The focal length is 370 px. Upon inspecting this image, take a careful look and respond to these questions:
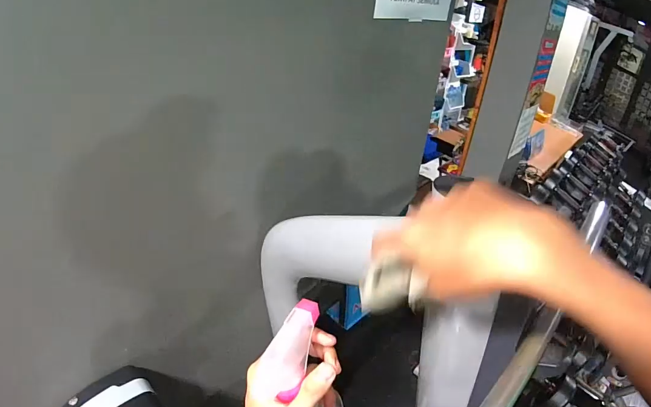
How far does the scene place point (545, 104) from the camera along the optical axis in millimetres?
2125

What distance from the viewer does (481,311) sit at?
0.367 meters

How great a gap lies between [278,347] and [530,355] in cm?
28.5

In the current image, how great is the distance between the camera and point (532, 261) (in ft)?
0.607

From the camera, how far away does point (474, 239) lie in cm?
20.6

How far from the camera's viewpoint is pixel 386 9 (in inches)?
28.84

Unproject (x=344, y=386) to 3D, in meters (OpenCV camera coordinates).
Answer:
(0.069, 0.809, 1.518)

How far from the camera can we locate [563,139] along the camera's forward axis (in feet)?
6.420

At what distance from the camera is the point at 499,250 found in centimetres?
19.6

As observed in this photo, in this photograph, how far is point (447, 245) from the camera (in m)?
0.220

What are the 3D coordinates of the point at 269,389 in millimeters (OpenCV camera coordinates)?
(-47, 140, 258)

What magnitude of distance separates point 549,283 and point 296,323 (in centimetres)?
17.8

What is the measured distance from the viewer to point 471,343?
1.319ft

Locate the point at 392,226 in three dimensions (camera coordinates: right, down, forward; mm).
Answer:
(49, 16, 271)
